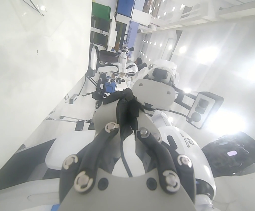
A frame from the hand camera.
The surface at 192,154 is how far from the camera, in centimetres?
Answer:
43.1 centimetres
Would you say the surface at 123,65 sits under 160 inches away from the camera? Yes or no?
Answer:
yes
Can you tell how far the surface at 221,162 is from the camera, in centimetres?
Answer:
49.9 centimetres
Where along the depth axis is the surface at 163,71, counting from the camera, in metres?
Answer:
0.181 metres
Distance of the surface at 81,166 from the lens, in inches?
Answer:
2.7 inches
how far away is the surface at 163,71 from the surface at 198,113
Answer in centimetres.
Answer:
10.5 centimetres
